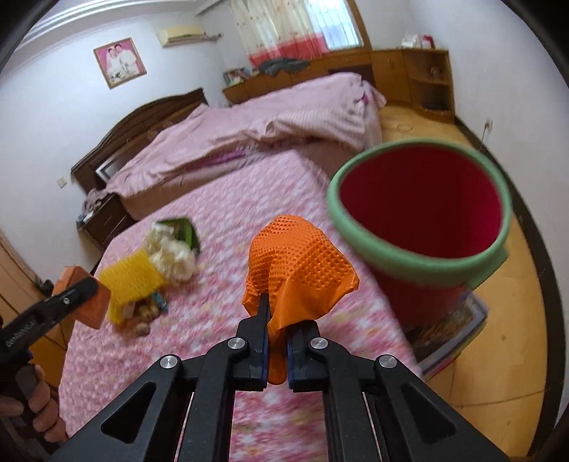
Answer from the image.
Input: need distance the spot at x=429, y=113 to the spot at x=352, y=324
(in millimetres) Just the number.
Output: 2483
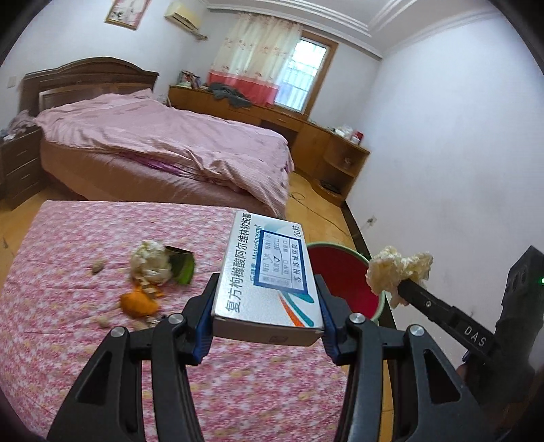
Input: need distance the silver-and-blue medicine box at pixel x=269, y=272 to the spot at x=362, y=123
(in millimetres) Just the number.
Output: 3197
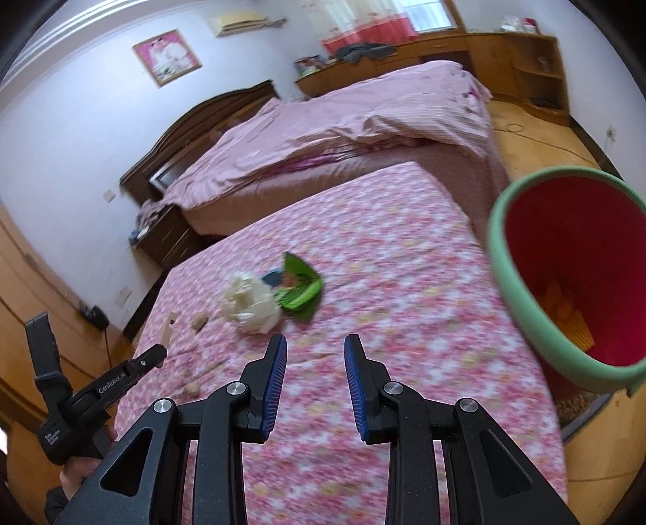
Input: need distance the paper ball at pixel x=250, y=303 to the spot at x=315, y=127
(in millimetres) Just the number.
Output: 1061
